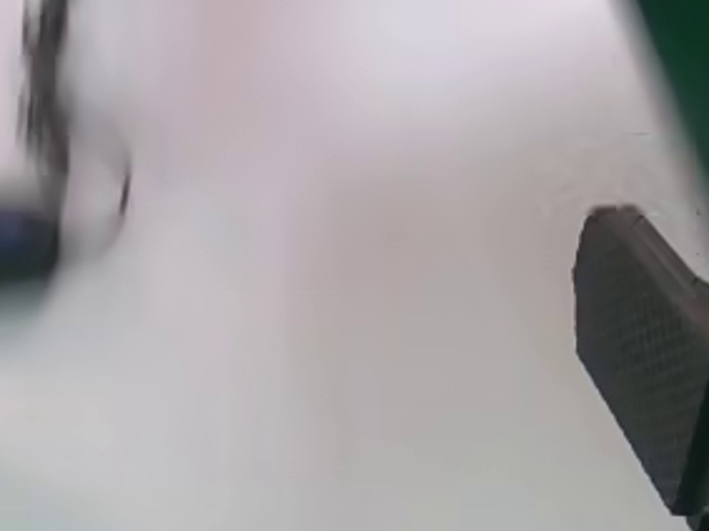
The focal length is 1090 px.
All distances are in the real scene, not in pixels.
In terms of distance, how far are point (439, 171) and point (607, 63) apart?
103 millimetres

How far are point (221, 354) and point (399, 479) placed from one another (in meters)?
0.090

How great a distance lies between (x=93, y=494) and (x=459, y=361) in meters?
0.159

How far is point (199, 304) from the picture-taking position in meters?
0.479

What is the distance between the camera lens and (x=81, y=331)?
47.2 cm

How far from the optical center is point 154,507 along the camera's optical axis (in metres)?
0.432

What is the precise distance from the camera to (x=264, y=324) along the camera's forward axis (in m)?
0.475

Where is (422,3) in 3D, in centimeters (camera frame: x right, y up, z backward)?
(3.3, 13.6, -57.4)

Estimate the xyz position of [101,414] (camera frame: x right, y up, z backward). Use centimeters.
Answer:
(-10.7, -6.3, -45.3)

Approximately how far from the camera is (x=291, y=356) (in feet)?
1.535

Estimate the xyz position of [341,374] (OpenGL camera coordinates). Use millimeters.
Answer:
(-7, -45, -463)

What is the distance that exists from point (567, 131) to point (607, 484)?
0.558 feet

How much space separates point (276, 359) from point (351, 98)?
0.146m

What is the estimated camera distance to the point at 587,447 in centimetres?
44.8

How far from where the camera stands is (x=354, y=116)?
0.534m

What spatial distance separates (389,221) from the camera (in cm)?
50.3

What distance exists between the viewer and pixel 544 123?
529 mm
